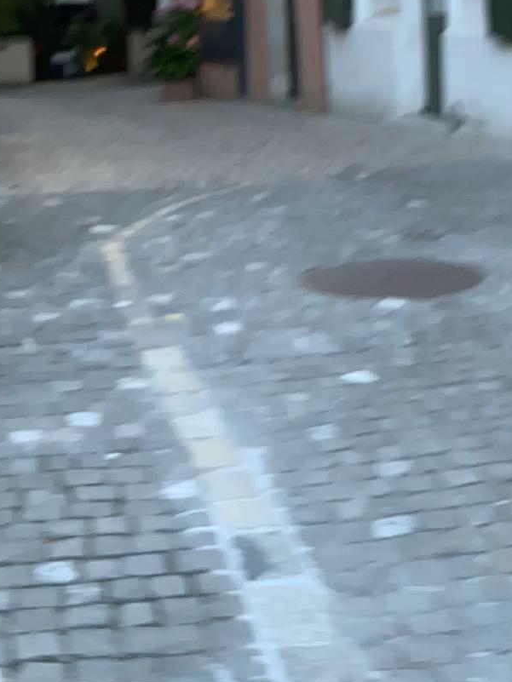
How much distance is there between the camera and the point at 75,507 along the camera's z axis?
3.22 meters

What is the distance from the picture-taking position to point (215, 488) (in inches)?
131

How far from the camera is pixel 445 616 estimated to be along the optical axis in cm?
269

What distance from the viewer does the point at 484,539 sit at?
9.84ft

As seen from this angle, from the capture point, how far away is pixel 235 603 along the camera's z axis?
2.77 metres

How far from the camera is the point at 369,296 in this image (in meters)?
4.89
